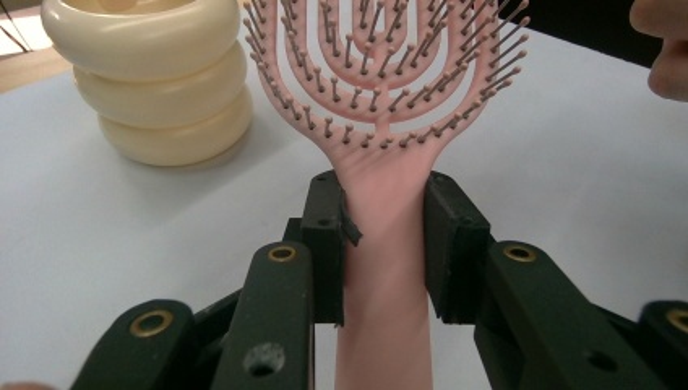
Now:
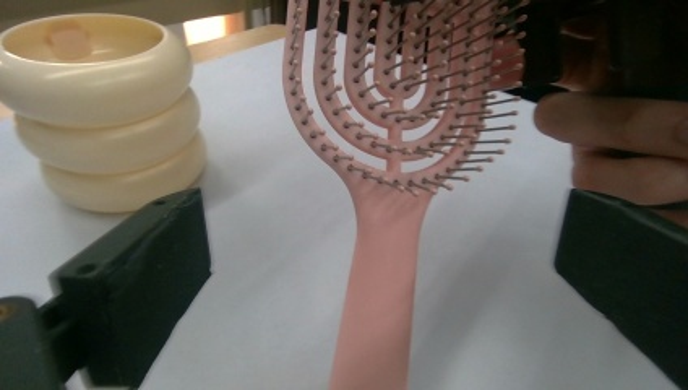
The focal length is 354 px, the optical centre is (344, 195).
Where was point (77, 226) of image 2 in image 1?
[136, 178]
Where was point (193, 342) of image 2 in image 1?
hidden
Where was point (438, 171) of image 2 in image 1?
moved
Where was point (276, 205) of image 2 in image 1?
[322, 160]
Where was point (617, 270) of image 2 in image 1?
on the gripper
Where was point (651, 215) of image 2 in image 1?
on the gripper
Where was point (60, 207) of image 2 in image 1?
[119, 160]
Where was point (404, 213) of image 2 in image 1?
moved
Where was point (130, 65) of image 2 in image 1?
[180, 16]
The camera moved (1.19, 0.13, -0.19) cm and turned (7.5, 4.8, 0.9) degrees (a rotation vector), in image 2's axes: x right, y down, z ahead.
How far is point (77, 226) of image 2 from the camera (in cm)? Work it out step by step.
In image 1: (136, 178)
Lens distortion: small
Corrected for the turn = (136, 178) rotated by (-7.5, -4.8, -0.9) degrees = (93, 229)
Parallax in x = 93 - 77 = 16 px
Pixels from centre = 93 - 344 = -251 px
Depth = (focal length · move right - pixels from centre · move ahead) / parallax = (354 · 1.19 - (-251) · (-0.19)) / 16 = (421.26 - 47.69) / 16 = 373.57 / 16 = 23.3 cm
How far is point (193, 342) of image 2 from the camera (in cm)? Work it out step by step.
In image 1: hidden, so can't triangulate
Estimated depth ≈ 18.2 cm
